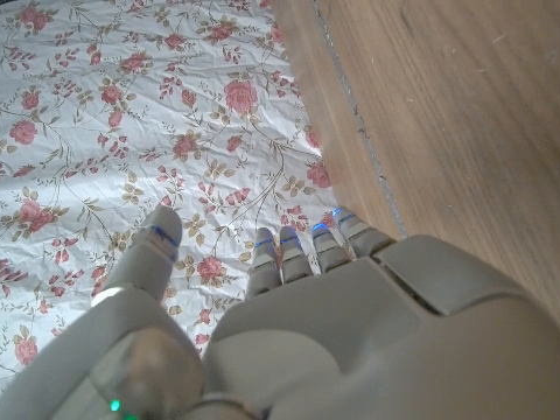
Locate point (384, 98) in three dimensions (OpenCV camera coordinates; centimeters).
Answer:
(9.8, -9.6, 24.4)

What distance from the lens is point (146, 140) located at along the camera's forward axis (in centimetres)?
65.3

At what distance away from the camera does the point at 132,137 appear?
0.658m

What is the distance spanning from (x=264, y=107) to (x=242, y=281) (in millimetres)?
382

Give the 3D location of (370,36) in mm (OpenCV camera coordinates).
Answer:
(83, -146, 240)

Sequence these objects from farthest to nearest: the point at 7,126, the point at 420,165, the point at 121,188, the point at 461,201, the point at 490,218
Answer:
the point at 7,126 → the point at 121,188 → the point at 420,165 → the point at 461,201 → the point at 490,218

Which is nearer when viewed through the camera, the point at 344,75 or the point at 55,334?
the point at 344,75

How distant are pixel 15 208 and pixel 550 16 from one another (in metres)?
0.898

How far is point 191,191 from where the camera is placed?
59.4cm

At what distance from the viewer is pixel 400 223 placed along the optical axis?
28.2 cm

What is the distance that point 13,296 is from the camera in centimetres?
54.4

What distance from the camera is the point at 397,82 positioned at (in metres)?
0.216

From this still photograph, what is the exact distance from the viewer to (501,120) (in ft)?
0.435

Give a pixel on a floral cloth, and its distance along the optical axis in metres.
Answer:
(97, 128), 0.666 metres

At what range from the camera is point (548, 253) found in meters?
0.126

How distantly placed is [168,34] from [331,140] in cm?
56.7

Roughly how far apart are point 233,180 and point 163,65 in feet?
1.178

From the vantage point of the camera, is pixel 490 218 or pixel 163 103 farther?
pixel 163 103
